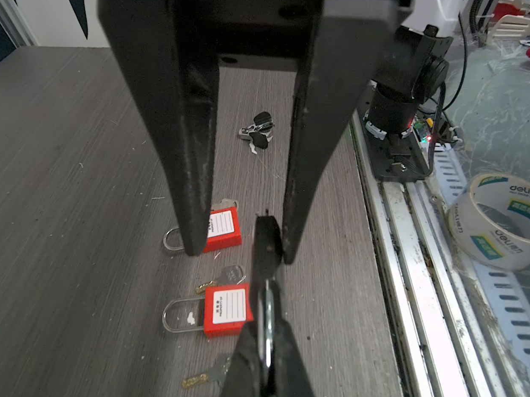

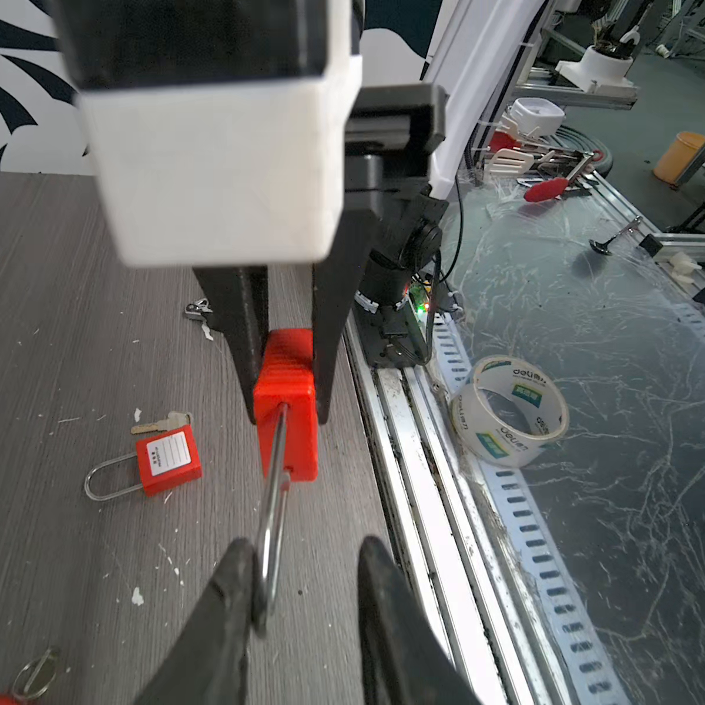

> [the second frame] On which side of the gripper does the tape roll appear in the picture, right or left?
Right.
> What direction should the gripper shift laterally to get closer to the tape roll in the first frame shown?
Right.
